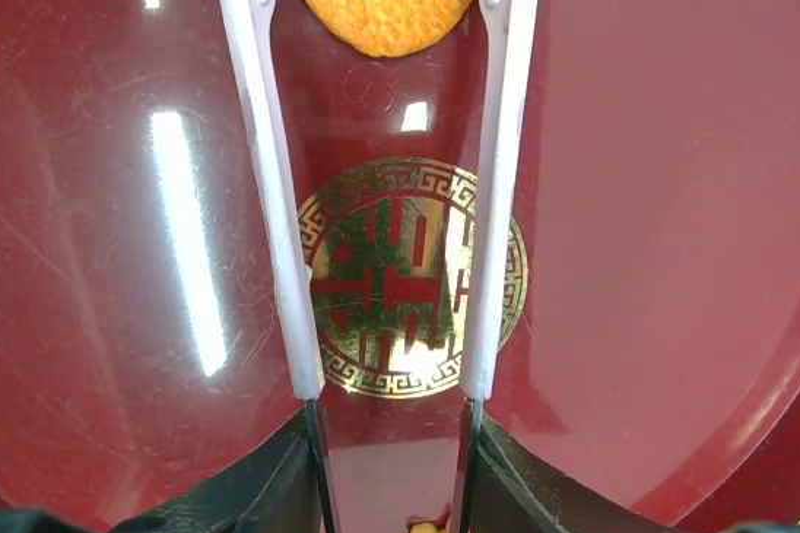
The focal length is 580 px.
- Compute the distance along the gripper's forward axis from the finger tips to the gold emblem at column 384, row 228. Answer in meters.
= 0.039
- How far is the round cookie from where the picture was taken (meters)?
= 0.124
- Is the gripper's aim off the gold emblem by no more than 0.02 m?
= No
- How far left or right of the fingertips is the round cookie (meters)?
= 0.002 left
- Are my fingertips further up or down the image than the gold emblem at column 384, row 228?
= Down
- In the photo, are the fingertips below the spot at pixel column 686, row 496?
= No
